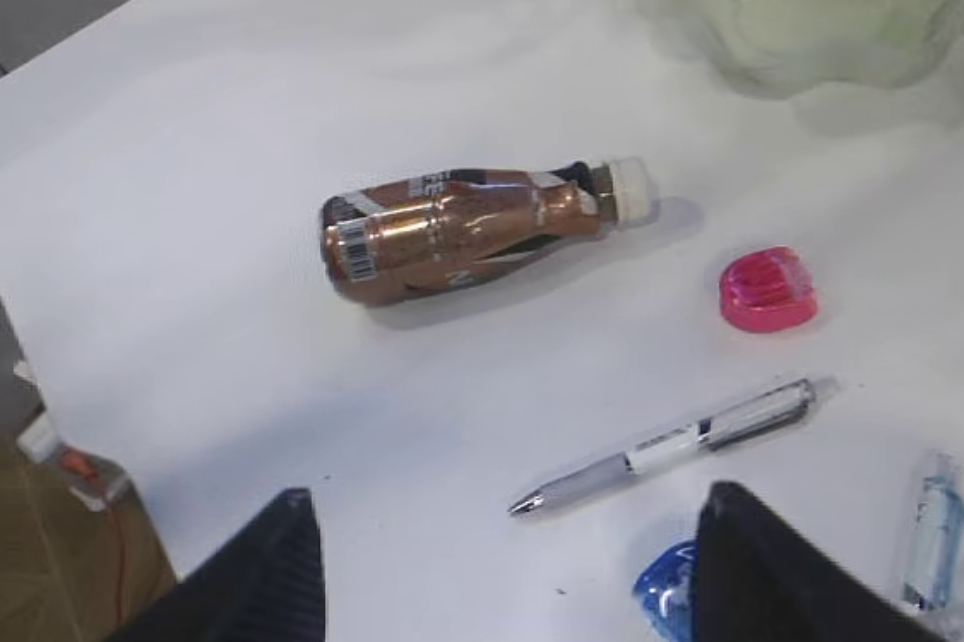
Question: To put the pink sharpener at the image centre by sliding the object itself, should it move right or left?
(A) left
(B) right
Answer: (A)

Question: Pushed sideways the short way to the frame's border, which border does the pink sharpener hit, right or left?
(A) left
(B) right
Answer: (B)

